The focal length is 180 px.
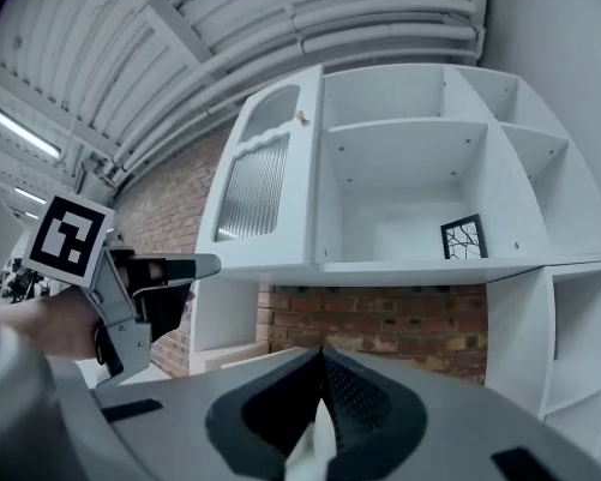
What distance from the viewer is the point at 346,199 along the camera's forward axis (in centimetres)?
57.1

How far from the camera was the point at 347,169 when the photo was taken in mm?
484

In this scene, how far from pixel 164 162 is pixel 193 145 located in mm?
515

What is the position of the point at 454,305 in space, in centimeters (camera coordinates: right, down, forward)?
(43.6, 18.2, 38.7)

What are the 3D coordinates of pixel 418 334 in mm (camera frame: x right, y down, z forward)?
(329, 265, 406)

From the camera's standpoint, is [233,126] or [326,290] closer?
[326,290]

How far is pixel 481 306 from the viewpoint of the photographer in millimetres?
348

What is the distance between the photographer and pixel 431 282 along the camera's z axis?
34.7 centimetres

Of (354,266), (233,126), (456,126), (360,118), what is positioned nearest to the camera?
(354,266)

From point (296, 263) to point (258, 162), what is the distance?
27.6cm

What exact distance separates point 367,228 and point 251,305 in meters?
0.432

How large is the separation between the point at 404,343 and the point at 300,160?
54.0cm

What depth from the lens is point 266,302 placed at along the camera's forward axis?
636 millimetres

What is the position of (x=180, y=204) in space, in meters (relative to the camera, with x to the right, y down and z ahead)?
(-0.815, -0.251, 1.132)

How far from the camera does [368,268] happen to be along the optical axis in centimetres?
24.1

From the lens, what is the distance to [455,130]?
28.7 cm

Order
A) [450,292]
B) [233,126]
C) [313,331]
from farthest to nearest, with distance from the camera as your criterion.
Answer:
[233,126] → [313,331] → [450,292]

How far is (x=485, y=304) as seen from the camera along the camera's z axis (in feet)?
1.130

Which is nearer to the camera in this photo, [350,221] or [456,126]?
[456,126]

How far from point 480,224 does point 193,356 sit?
2.399 ft

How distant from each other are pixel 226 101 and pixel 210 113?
0.554 ft

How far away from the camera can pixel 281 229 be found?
0.964ft

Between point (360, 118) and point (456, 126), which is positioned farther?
point (360, 118)
